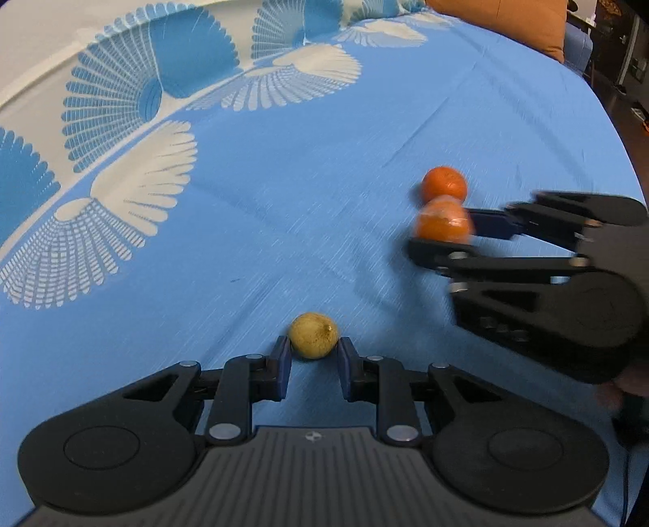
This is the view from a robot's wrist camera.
Estimate depth: the surface at (502, 88).
A: 18.8 centimeters
B: 34.2 centimeters
C: 10.3 centimeters
D: 62.1 centimeters
B

Depth-wise, how much farther is the surface at (200, 159) than the surface at (121, 302)?
A: 10.4 centimeters
B: 7.4 centimeters
B

How far off is the surface at (170, 216) from whoever took this picture?
A: 40.7 centimeters
B: 21.3 centimeters
B

is the surface at (454, 132) nearer to camera compared to the surface at (256, 103)
A: No
B: Yes
B

Calculate the distance from the surface at (200, 159) to the surface at (121, 302).
A: 14.7 centimeters
B: 6.6 centimeters
C: 22.1 centimeters
D: 9.8 centimeters
A

How far away from the viewer does the surface at (339, 32) sit?
A: 90.3 centimeters
B: 11.8 centimeters
C: 23.2 centimeters
D: 45.8 centimeters
D

